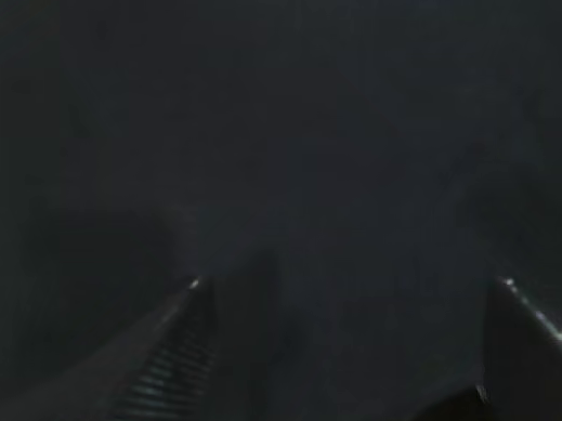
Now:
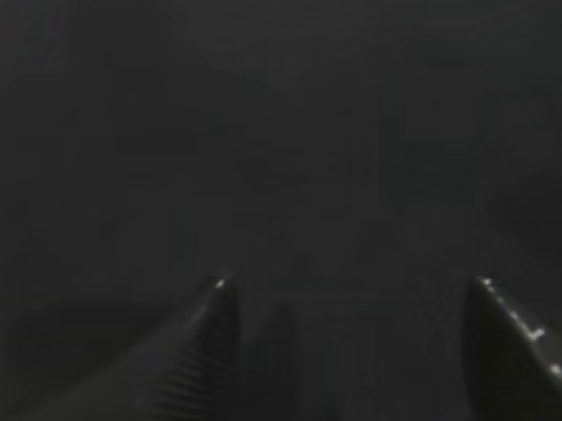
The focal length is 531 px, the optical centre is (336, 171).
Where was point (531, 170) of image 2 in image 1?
[511, 174]
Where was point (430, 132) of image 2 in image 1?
[421, 137]
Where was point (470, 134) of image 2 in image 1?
[457, 139]
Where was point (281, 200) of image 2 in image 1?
[285, 206]
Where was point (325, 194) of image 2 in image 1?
[325, 199]
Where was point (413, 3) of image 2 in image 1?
[407, 1]
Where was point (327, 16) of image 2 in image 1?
[325, 16]
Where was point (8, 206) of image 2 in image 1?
[42, 213]
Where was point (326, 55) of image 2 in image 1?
[324, 58]
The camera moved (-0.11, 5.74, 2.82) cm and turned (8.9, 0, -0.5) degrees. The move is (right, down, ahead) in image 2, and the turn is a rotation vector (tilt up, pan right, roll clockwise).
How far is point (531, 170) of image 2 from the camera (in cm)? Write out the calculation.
Same point in image 1: (511, 174)
Lens distortion: small
Without the rotation = (511, 174) rotated by (-8.9, 0, 0.5) degrees = (513, 259)
Disparity in y = 259 - 170 = 89 px
Pixels from centre = 259 - 171 = 88 px
Depth = (focal length · move down - pixels from centre · move ahead) / disparity = (531 · 5.74 - 88 · 2.82) / 89 = (3047.94 - 248.16) / 89 = 2799.78 / 89 = 31.5 cm
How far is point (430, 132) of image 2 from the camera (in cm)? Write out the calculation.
Same point in image 1: (421, 137)
Lens distortion: small
Without the rotation = (421, 137) rotated by (-8.9, 0, 0.5) degrees = (421, 220)
Disparity in y = 220 - 132 = 88 px
Pixels from centre = 220 - 171 = 49 px
Depth = (focal length · move down - pixels from centre · move ahead) / disparity = (531 · 5.74 - 49 · 2.82) / 88 = (3047.94 - 138.18) / 88 = 2909.76 / 88 = 33.1 cm
